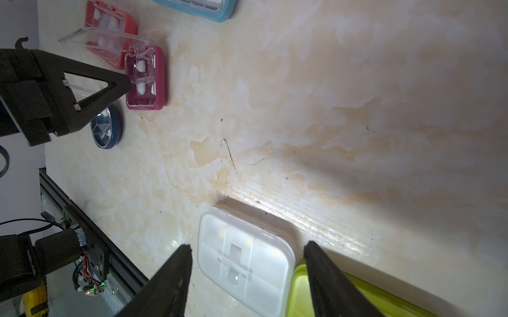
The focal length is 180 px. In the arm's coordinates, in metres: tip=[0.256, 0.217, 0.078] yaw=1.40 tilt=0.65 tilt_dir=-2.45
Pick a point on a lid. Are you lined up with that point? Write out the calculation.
Lid: pixel (246, 259)
Spot straight below the gripper: (290, 212)
Gap right in the image ≈ -0.034 m
Gap up in the image ≈ -0.041 m
Image right, in the arm's axes = (cos(yaw), sin(yaw)) = (cos(1.40), sin(1.40)) = (0.170, 0.985)
Image up, in the arm's axes = (-sin(yaw), cos(yaw)) = (-0.985, 0.170)
Move = gap right · image right + gap up · image up = -0.034 · (0.170, 0.985) + (-0.041) · (-0.985, 0.170) = (0.035, -0.040) m
Goal = tip + move = (0.256, 0.217) + (0.035, -0.040) = (0.291, 0.177) m
Distance to move = √(0.035² + (-0.040)²) = 0.053 m
Lined up (within 0.02 m)? 0.053 ≥ 0.02, so no
